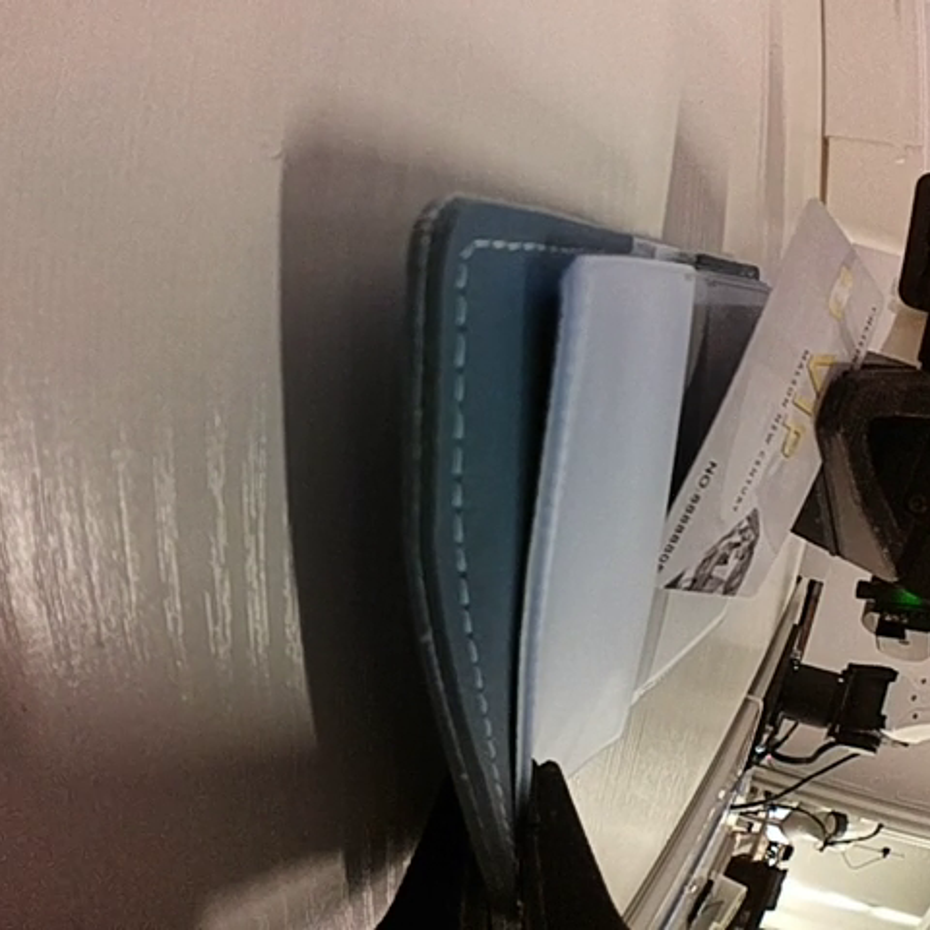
Please state the horizontal and vertical adjustment that aligns the gripper's axis with the pale printed credit card near column 768, row 436. Use inches.
2.2 in right, then 1.3 in up
need to line up on the light blue pages near column 607, row 504, how much each way
Use inches.
0.6 in right, then 1.8 in up
5 in forward along the gripper axis — would that still leave it short of the pale printed credit card near column 768, row 436? Write 1 for yes and 0 for no.
0
How far ahead along the tool axis is the light blue pages near column 607, row 504 from the TCP? Use inches.
0.5 in
